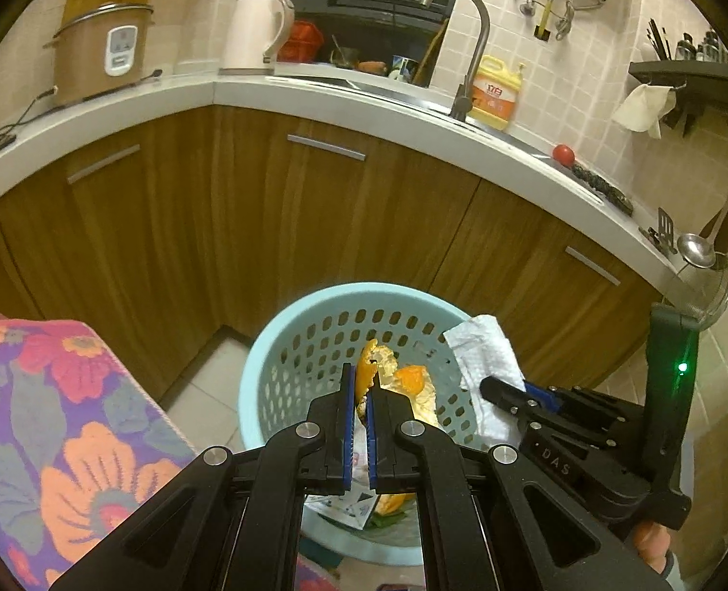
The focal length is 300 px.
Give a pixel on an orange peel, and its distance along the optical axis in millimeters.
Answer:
[403, 378], 134 millimeters

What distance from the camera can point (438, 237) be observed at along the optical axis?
482 millimetres

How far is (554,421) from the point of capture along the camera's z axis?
132 mm

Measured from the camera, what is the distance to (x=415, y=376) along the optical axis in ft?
0.449

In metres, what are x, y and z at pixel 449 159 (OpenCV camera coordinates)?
(0.124, -0.198, 0.385)

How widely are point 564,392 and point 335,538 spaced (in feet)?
0.612

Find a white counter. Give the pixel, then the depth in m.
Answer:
(362,106), 0.373 m

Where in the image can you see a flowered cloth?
(74, 413)

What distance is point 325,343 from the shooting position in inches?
12.87

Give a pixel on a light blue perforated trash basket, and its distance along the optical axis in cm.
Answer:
[285, 346], 25.8 cm

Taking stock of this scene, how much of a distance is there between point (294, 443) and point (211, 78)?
708 mm

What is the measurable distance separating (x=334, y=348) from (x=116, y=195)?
44.1 cm

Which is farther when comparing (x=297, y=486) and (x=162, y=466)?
(x=162, y=466)

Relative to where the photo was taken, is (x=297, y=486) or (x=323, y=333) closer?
(x=297, y=486)

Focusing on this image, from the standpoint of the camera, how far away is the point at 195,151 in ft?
1.559

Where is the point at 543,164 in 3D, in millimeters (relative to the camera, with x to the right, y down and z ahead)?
(304, -222, 398)

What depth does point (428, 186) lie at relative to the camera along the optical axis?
43.3 cm

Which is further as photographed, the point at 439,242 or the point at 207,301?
the point at 207,301

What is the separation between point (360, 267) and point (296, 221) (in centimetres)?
15.5

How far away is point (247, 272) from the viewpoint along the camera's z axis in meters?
0.698

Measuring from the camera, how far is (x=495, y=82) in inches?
24.52
